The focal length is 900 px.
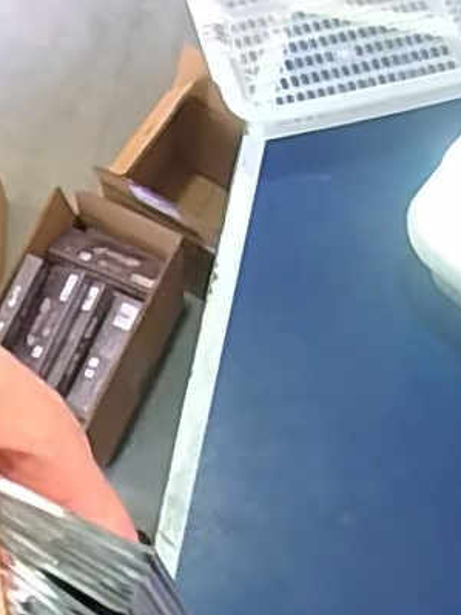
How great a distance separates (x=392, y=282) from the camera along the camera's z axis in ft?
2.345

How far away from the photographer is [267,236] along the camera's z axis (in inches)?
29.16

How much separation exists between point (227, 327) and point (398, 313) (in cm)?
13.3

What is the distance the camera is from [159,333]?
4.125 feet

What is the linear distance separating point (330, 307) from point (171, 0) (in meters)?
1.246

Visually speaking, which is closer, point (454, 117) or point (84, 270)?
point (454, 117)

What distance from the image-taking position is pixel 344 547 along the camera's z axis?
663 mm

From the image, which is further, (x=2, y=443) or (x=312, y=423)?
(x=312, y=423)

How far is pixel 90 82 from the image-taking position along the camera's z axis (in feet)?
5.278

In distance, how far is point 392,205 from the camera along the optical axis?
73.6 cm

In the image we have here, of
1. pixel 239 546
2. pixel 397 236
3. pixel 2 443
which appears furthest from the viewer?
pixel 397 236

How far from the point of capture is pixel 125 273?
4.248 ft

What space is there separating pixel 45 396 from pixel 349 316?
0.476 metres

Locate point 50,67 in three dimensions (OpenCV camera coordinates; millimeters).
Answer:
(-342, -454, 1651)

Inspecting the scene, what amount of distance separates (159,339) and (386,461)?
2.019 feet

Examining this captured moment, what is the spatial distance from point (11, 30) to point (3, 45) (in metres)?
0.033

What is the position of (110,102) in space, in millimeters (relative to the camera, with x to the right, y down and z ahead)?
(-217, -370, 1588)

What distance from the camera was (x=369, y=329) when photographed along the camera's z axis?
707 mm

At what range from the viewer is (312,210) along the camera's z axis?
0.745m

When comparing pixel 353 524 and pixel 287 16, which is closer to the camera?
pixel 353 524

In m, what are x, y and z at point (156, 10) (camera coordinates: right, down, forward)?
(-0.151, -0.610, 1.787)

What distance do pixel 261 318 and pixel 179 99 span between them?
69.7 cm

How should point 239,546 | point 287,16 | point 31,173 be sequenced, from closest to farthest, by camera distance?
point 239,546, point 287,16, point 31,173
